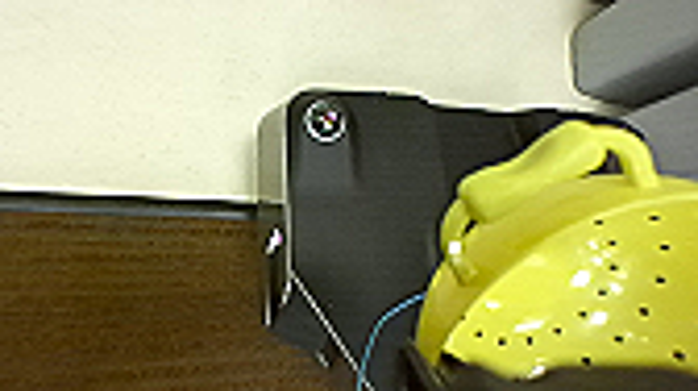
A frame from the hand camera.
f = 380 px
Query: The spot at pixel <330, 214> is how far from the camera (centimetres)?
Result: about 47.2 centimetres
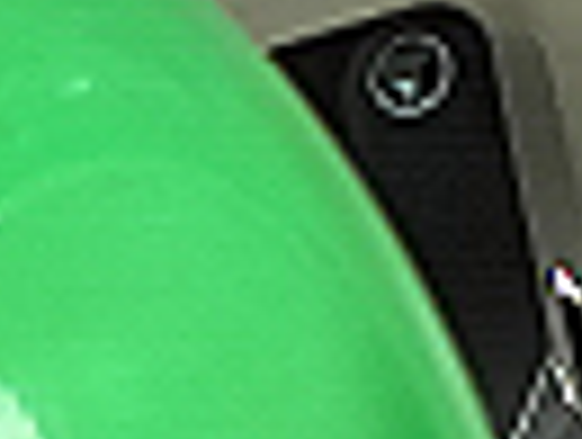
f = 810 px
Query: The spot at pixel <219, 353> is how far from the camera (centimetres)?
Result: about 16.4 centimetres
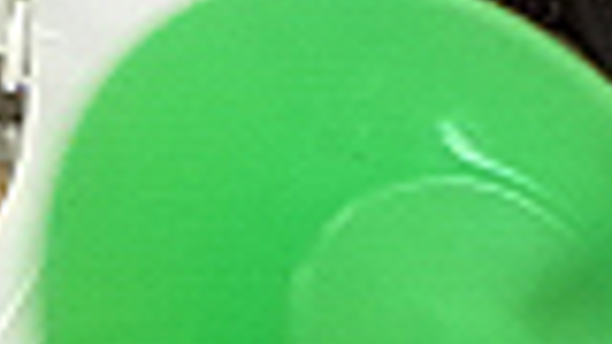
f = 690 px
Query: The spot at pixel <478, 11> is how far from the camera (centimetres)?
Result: about 12.7 centimetres
